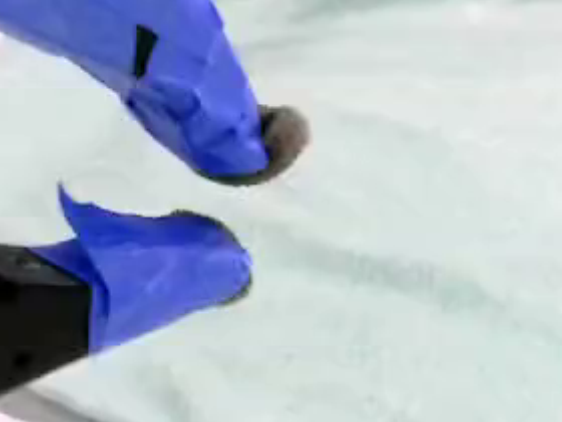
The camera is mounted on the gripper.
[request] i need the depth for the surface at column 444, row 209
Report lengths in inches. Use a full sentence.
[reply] Looking through the camera, the surface at column 444, row 209 is about 12.8 inches away.
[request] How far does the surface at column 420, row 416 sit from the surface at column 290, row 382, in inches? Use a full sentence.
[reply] The estimated distance from the surface at column 420, row 416 to the surface at column 290, row 382 is 1.8 inches.
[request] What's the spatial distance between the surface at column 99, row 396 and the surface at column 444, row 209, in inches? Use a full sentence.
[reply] The distance of the surface at column 99, row 396 from the surface at column 444, row 209 is about 6.1 inches.
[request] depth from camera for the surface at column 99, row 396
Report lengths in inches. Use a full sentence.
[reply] The distance from the camera to the surface at column 99, row 396 is 10.4 inches.
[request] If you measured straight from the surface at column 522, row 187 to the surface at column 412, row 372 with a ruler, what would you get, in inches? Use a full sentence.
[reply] A straight line from the surface at column 522, row 187 to the surface at column 412, row 372 would be 4.5 inches long.
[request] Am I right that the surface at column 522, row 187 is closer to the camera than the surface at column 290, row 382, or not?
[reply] Nope.
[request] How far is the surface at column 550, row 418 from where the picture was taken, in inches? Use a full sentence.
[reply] The surface at column 550, row 418 appears at a camera distance of 9.1 inches.
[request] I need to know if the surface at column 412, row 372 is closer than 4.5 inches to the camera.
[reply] Nope.
